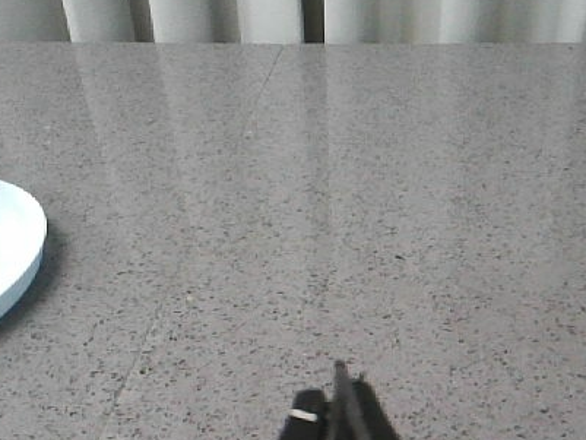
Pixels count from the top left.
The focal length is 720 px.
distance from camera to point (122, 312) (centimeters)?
37.6 cm
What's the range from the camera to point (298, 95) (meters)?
0.607 m
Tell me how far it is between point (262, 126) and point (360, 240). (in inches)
6.9 in
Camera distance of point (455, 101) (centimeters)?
57.8 cm
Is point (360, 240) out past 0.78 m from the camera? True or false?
false
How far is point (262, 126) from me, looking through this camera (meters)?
0.558 m
